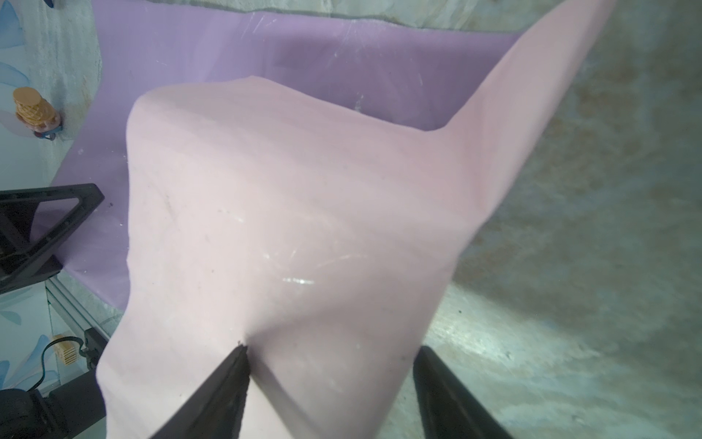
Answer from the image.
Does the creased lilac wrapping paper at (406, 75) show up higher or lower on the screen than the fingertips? higher
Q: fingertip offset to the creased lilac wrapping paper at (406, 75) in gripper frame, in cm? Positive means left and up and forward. [-3.3, +9.3, +7.5]
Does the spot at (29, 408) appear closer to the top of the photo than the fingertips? no
